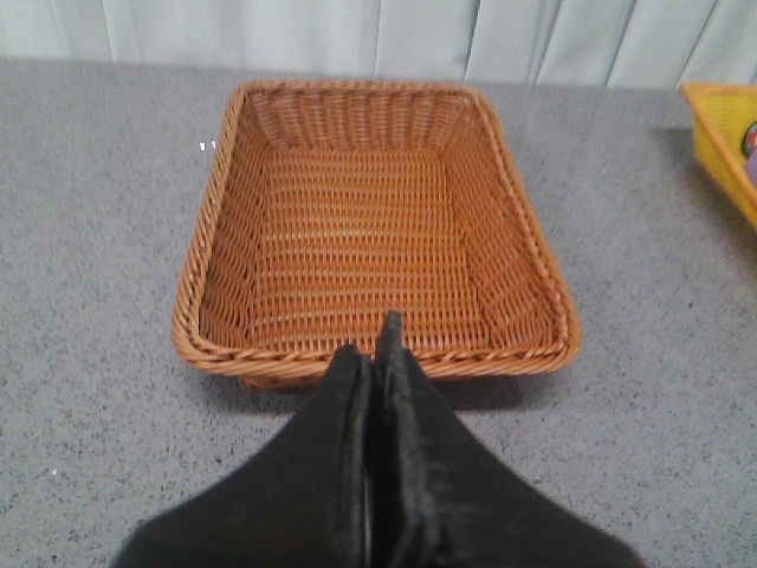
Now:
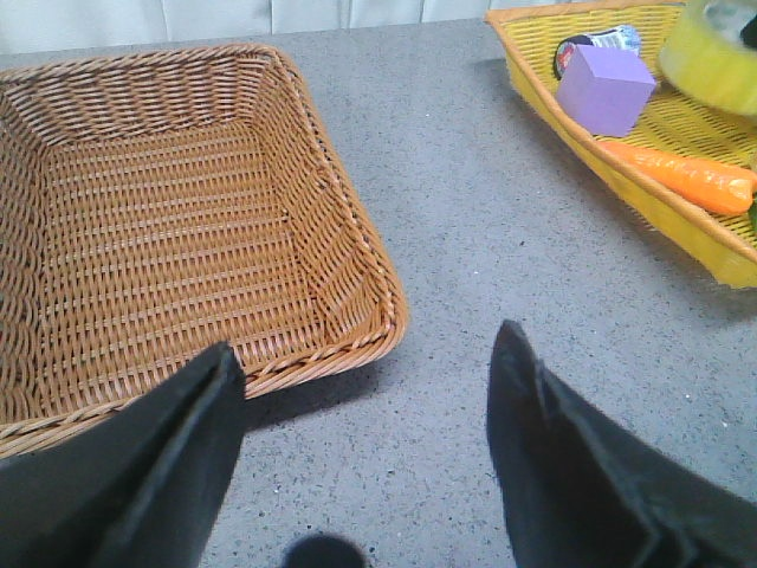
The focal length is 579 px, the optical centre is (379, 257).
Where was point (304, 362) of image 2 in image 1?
[480, 358]
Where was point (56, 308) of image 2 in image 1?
[268, 274]
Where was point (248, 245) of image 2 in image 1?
[428, 255]
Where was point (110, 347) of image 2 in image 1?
[308, 314]
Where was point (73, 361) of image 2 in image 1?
[279, 319]
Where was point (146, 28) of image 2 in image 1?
[357, 62]
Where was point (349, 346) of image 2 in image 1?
[522, 354]
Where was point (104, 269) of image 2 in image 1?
[309, 251]
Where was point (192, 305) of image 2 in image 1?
[377, 295]
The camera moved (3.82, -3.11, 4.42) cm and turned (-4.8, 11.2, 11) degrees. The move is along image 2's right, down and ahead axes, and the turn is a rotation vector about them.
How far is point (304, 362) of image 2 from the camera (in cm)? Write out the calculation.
In image 1: (480, 358)
Lens distortion: small
Without the rotation = (480, 358) rotated by (4.8, -11.2, -11) degrees = (378, 298)
Shift in x = 378 − 304 = 74 px
Pixels from centre = 378 − 379 = -1 px
Depth = (focal length × move right − pixels from centre × move ahead) ÷ shift = (579 × 3.82 − (-1) × 4.42) ÷ 74 = (2211.78 − (-4.42)) ÷ 74 = 2216.2 ÷ 74 = 29.9 cm
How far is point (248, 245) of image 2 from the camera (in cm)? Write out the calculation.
In image 1: (428, 255)
Lens distortion: small
Without the rotation = (428, 255) rotated by (4.8, -11.2, -11) degrees = (309, 208)
Shift in x = 309 − 248 = 61 px
Pixels from centre = 309 − 379 = -70 px
Depth = (focal length × move right − pixels from centre × move ahead) ÷ shift = (579 × 3.82 − (-70) × 4.42) ÷ 61 = (2211.78 − (-309.4)) ÷ 61 = 2521.18 ÷ 61 = 41.3 cm
